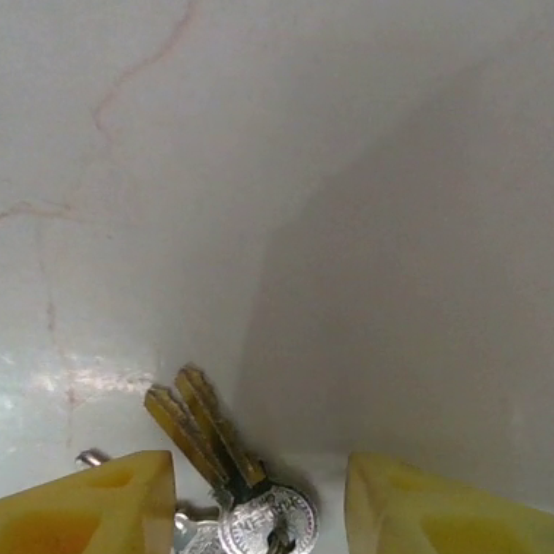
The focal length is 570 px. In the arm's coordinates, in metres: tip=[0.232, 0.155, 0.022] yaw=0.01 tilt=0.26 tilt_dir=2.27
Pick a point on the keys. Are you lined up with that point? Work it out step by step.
Keys: at (227, 480)
Where the gripper would land: (268, 453)
Offset right in the picture ≈ -0.007 m
Offset up in the picture ≈ -0.005 m
Picture right, in the arm's axes = (cos(yaw), sin(yaw)) = (cos(0.01), sin(0.01)) = (1.000, 0.010)
Picture up, in the arm's axes = (-sin(yaw), cos(yaw)) = (-0.010, 1.000)
Move = offset right * picture right + offset up * picture up = -0.007 * (1.000, 0.010) + (-0.005) * (-0.010, 1.000) = (-0.007, -0.005) m
New position = tip + move = (0.232, 0.155) + (-0.007, -0.005) = (0.225, 0.150) m
Distance to move = sqrt((-0.007)^2 + (-0.005)^2) = 0.009 m
Lined up (within 0.02 m)? 0.009 < 0.02, so yes
